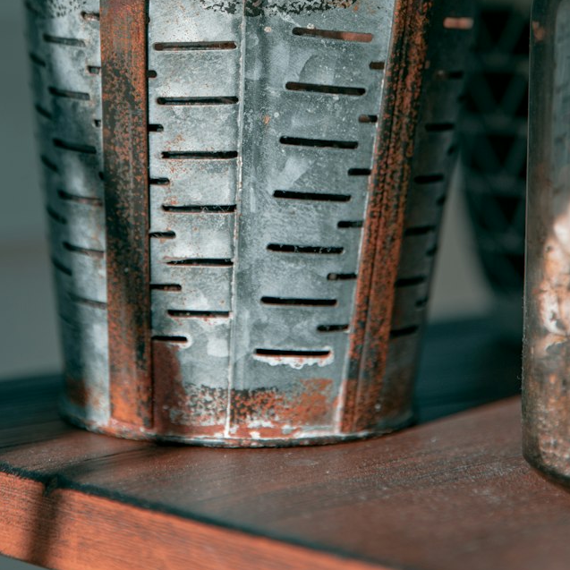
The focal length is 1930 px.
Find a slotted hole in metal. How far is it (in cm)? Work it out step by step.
Pixel: (326, 89)
Endpoints: (285, 85), (364, 93)
Apparent size = sqrt((364 - 285)^2 + (93 - 85)^2) = 79 px
Physical size ≈ 2.3 cm
Depth = focal length * physical size / apparent size = 1930 * 2.3 / 79 = 56.2 cm
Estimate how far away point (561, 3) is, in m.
0.561
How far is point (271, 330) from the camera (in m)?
0.567
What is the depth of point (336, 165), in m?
0.566
